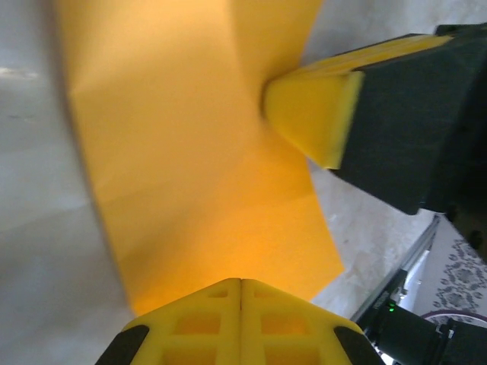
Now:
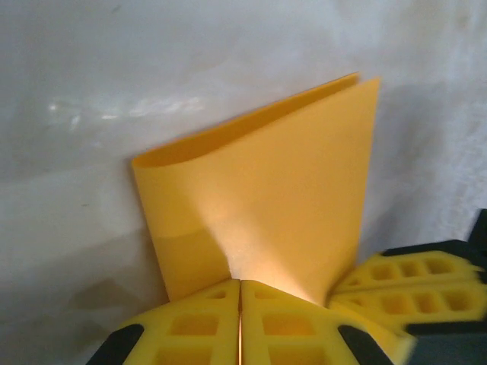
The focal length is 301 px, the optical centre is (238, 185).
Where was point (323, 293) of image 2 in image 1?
[261, 83]
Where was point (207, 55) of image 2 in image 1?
out of view
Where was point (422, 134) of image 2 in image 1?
out of view
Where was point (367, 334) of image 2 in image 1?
on the gripper
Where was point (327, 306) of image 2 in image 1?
[267, 107]
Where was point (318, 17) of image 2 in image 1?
out of view
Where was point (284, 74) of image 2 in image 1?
out of view
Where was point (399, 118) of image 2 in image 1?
out of view
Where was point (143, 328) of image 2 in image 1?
on the gripper
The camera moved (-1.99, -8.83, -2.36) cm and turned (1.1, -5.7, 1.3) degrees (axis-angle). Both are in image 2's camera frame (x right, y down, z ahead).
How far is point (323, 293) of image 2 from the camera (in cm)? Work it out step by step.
Match in image 1: (261, 83)
Lens distortion: small
Without the rotation = (261, 83) rotated by (-1.1, 5.7, -1.3) degrees = (289, 87)
Parallax in y = 87 - 293 = -206 px
Pixels from centre = 87 - 185 = -98 px
Depth = (focal length × move down - pixels from centre × move ahead) / parallax = (301 × (-8.83) - (-98) × (-2.36)) / (-206) = (-2657.83 - 231.28) / (-206) = -2889.11 / (-206) = 14.0 cm
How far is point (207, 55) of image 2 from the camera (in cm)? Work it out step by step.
Match in image 1: out of view, so can't triangulate
Depth ≈ 7.1 cm
